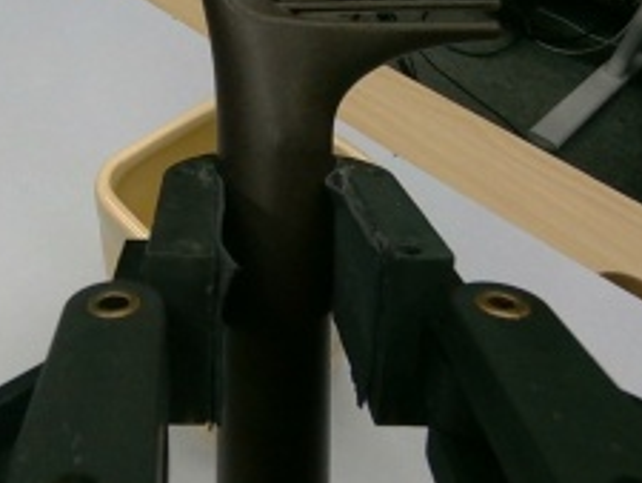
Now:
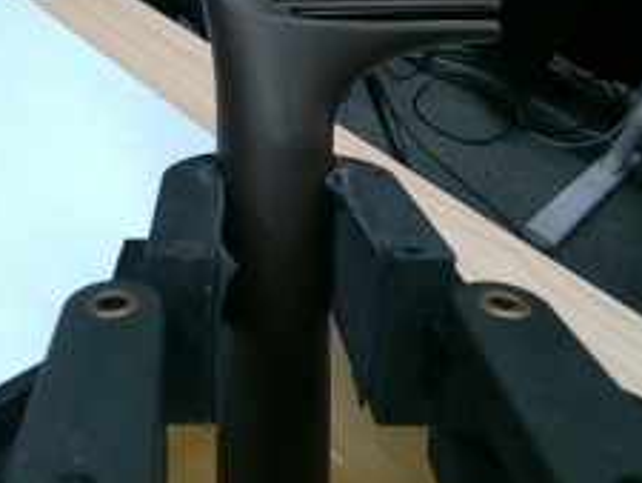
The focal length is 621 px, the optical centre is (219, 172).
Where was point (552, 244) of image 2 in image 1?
[556, 146]
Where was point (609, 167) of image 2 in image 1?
[614, 70]
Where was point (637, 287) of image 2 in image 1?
[638, 181]
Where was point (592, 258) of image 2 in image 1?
[595, 157]
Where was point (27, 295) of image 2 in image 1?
[92, 169]
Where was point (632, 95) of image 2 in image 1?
out of view
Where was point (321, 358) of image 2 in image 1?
on the gripper
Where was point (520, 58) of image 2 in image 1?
out of view
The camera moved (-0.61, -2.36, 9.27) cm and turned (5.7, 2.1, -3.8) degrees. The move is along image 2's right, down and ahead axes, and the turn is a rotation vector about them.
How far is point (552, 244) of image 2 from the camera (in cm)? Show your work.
Match in image 1: (556, 146)
Lens distortion: small
Corrected for the turn = (556, 146) rotated by (-5.7, -2.1, 3.8) degrees = (527, 229)
Shift in x = 527 − 552 = -25 px
Pixels from centre = 527 − 219 = 308 px
Depth = (focal length × move right − pixels from centre × move ahead) ÷ shift = (621 × (-0.61) − 308 × 9.27) ÷ (-25) = (-378.81 − 2855.16) ÷ (-25) = -3233.97 ÷ (-25) = 129.4 cm
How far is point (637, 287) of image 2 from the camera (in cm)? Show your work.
Match in image 1: (638, 181)
Lens distortion: small
Corrected for the turn = (638, 181) rotated by (-5.7, -2.1, 3.8) degrees = (606, 269)
Shift in x = 606 − 637 = -31 px
Pixels from centre = 606 − 219 = 387 px
Depth = (focal length × move right − pixels from centre × move ahead) ÷ shift = (621 × (-0.61) − 387 × 9.27) ÷ (-31) = (-378.81 − 3587.49) ÷ (-31) = -3966.3 ÷ (-31) = 127.9 cm
